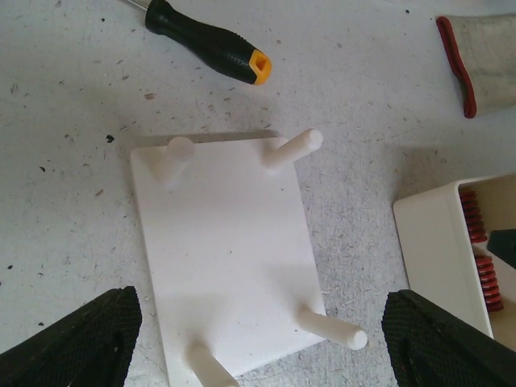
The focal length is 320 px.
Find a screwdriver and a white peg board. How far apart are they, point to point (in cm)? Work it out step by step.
Screwdriver: at (219, 47), depth ≈ 22.9 cm
White peg board: at (234, 273), depth ≈ 21.6 cm
Offset across the image ≈ 16.2 cm
Depth offset = 22.9 − 21.6 = 1.3 cm
Distance = √(offset across the image² + depth offset²) = √(16.2² + 1.3²) = 16.3 cm
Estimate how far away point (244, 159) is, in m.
0.234
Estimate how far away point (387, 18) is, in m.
0.354
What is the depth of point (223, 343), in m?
0.206
